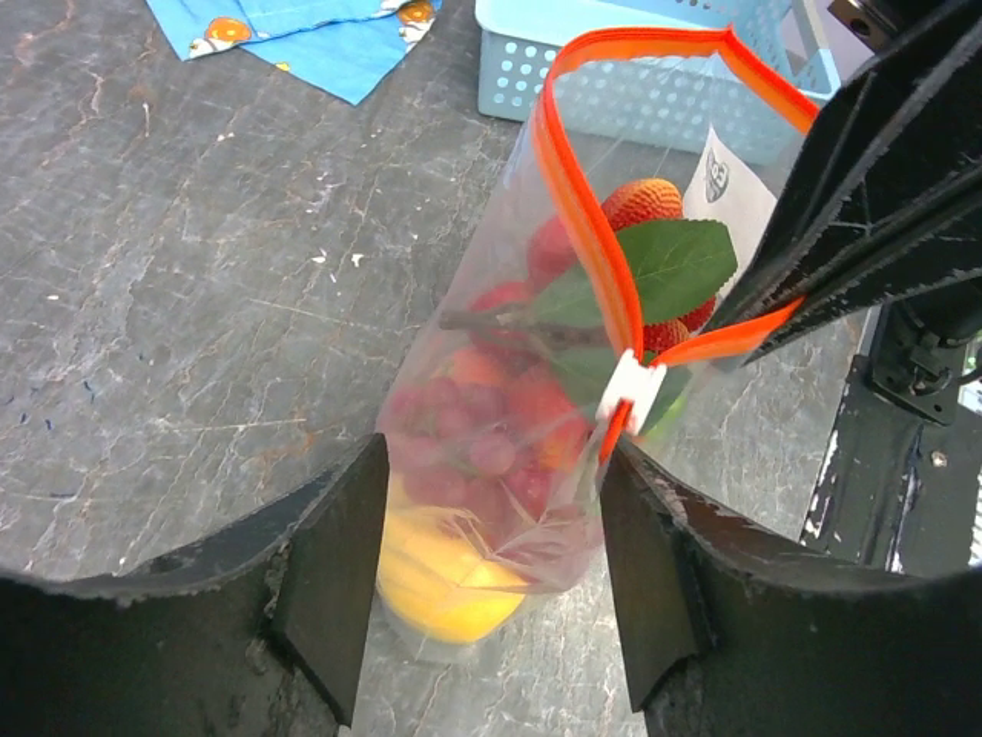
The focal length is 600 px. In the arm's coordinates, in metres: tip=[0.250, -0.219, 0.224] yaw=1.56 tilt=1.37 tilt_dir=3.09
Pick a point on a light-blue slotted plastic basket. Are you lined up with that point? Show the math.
Light-blue slotted plastic basket: at (513, 31)
Spot straight below the gripper: (435, 576)
Gap right in the picture ≈ 0.036 m
Gap up in the picture ≈ 0.358 m
Picture right, in the arm's axes = (cos(yaw), sin(yaw)) = (cos(1.56), sin(1.56)) = (0.011, 1.000)
Picture up, in the arm's axes = (-sin(yaw), cos(yaw)) = (-1.000, 0.011)
Move = gap right × picture right + gap up × picture up = 0.036 × (0.011, 1.000) + 0.358 × (-1.000, 0.011) = (-0.358, 0.040) m
Goal = tip + move = (0.250, -0.219) + (-0.358, 0.040) = (-0.108, -0.179) m
Length of the move = √((-0.358)² + 0.040²) = 0.360 m
Lined up (within 0.02 m)? 0.360 ≥ 0.02, so no
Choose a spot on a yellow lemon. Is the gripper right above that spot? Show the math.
Yellow lemon: at (431, 598)
Spot straight below the gripper: (435, 576)
Gap right in the picture ≈ -0.006 m
Gap up in the picture ≈ -0.021 m
Picture right, in the arm's axes = (cos(yaw), sin(yaw)) = (cos(1.56), sin(1.56)) = (0.011, 1.000)
Picture up, in the arm's axes = (-sin(yaw), cos(yaw)) = (-1.000, 0.011)
Move = gap right × picture right + gap up × picture up = -0.006 × (0.011, 1.000) + (-0.021) × (-1.000, 0.011) = (0.021, -0.006) m
Goal = tip + move = (0.250, -0.219) + (0.021, -0.006) = (0.271, -0.225) m
Length of the move = √(0.021² + (-0.006)²) = 0.022 m
Lined up (within 0.02 m)? 0.022 ≥ 0.02, so no
